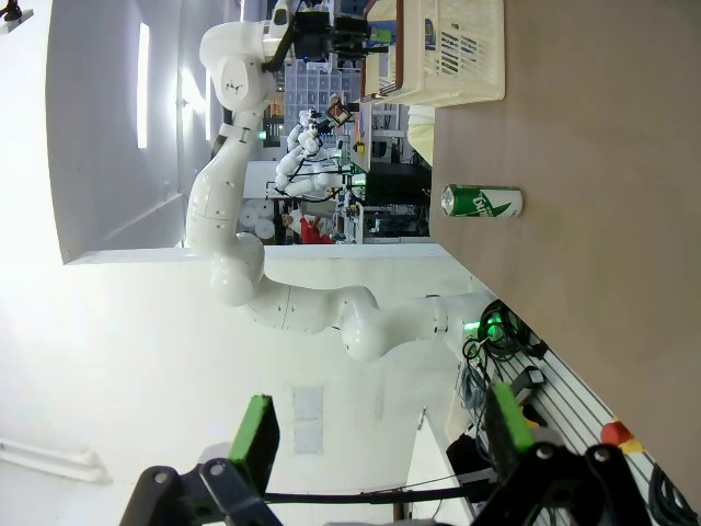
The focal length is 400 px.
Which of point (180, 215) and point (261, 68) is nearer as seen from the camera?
point (261, 68)

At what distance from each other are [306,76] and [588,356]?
5.73m

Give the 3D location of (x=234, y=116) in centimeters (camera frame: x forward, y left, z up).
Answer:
(71.2, 23.6, 30.2)

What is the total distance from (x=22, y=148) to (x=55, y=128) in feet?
0.70

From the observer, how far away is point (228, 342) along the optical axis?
1924 mm

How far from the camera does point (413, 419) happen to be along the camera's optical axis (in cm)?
225.3

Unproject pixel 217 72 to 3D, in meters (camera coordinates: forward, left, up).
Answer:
(0.633, 0.253, 0.363)

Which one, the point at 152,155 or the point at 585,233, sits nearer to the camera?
the point at 585,233

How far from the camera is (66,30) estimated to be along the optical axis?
4.686 ft

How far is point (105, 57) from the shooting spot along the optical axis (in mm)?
1933

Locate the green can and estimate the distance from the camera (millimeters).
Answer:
[482,203], 581 millimeters

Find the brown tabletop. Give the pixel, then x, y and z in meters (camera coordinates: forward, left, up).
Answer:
(590, 218), at (0.432, -0.292, 0.066)

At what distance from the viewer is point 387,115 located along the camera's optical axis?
3.29m

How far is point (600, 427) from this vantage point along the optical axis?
0.52 metres

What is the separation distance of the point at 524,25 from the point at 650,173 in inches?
13.81

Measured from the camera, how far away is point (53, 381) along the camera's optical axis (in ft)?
6.09

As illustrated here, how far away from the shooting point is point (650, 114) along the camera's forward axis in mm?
310

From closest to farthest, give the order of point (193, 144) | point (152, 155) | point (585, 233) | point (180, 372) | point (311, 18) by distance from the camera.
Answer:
1. point (585, 233)
2. point (311, 18)
3. point (180, 372)
4. point (152, 155)
5. point (193, 144)

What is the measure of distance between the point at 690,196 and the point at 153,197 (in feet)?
11.06
